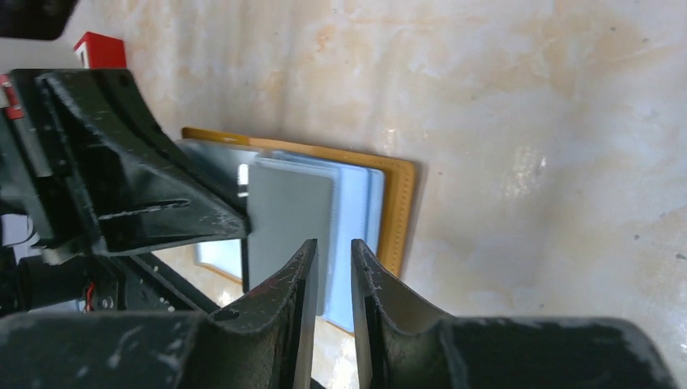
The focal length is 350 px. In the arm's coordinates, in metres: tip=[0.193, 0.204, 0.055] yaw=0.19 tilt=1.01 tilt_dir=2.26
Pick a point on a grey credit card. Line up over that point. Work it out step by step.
Grey credit card: pixel (288, 219)
Spot straight below the gripper: (381, 235)
Error right in the picture: about -0.049 m
Error up in the picture: about 0.006 m
Picture right, in the arm's axes = (cos(yaw), sin(yaw)) = (cos(0.19), sin(0.19)) = (0.982, 0.189)
Picture up, in the arm's axes = (-sin(yaw), cos(yaw)) = (-0.189, 0.982)
Move = error right * picture right + error up * picture up = -0.049 * (0.982, 0.189) + 0.006 * (-0.189, 0.982) = (-0.049, -0.003) m
New position = tip + move = (0.193, 0.204) + (-0.049, -0.003) = (0.144, 0.201) m
Length of the move = sqrt((-0.049)^2 + (-0.003)^2) = 0.049 m
Already lined up (within 0.02 m)? 0.049 >= 0.02, so no
